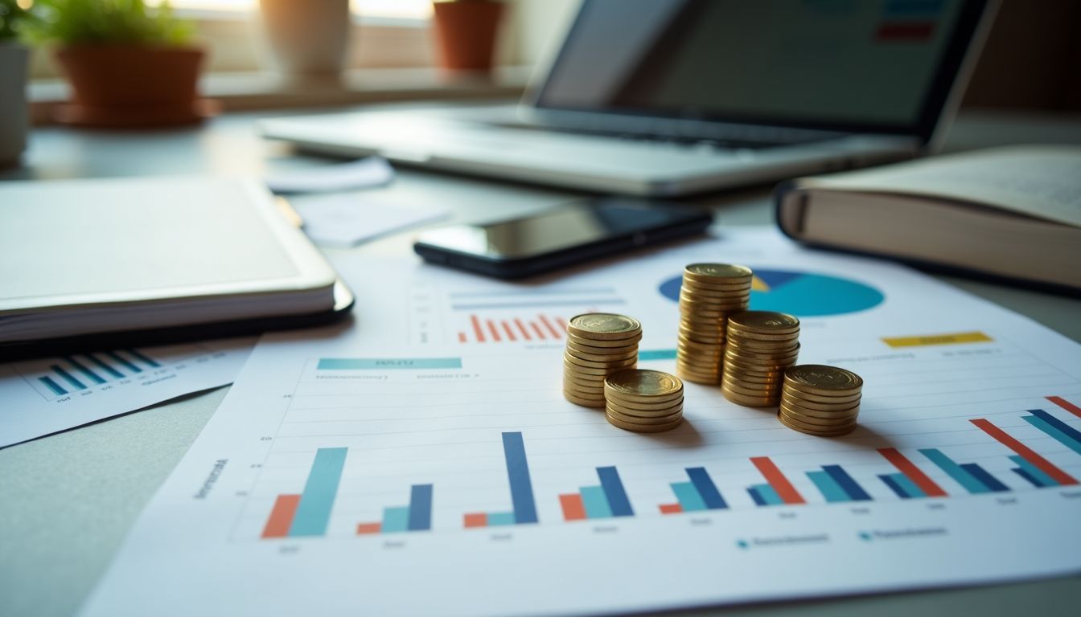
Please tell me how long the gold coin near (823, 379) is.
=> 0.9 in
Guess how far the terracotta flower pot near (132, 85) is from the lens.
=> 35.9 in
Is it the smartphone or the gold coin near (823, 379) that's closer to the camera?
=> the gold coin
